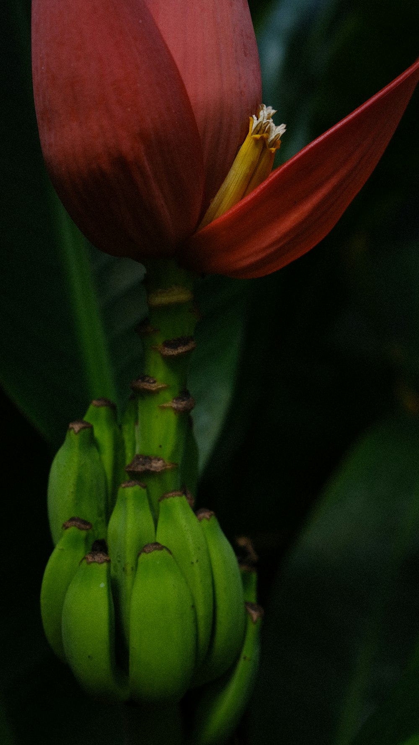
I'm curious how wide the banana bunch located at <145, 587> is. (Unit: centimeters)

Around 9.0 cm, I'd say.

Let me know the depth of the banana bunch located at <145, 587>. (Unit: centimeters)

About 42.3 cm.

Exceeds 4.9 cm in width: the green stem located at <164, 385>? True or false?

False.

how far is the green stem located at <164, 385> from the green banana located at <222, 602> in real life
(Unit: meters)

Around 0.101 m, point to point.

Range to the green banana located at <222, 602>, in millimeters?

458 mm or so.

